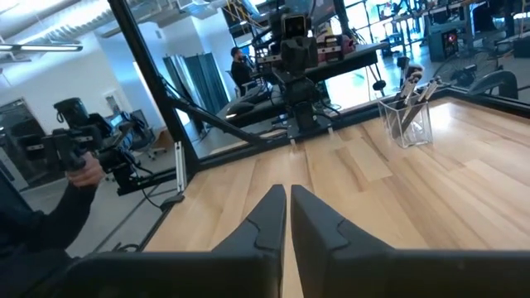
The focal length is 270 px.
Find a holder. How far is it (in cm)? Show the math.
Position in the image: (406, 118)
Endpoints: (402, 100), (409, 146)
Span in pixels = sqrt((409 - 402)^2 + (146 - 100)^2) = 47 px
Physical span: about 9.5 cm
Depth = focal length * physical span / span in pixels = 270 * 9.5 / 47 = 54.6 cm
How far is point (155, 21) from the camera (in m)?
4.496
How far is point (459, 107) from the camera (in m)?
0.594
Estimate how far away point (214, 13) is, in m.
4.666
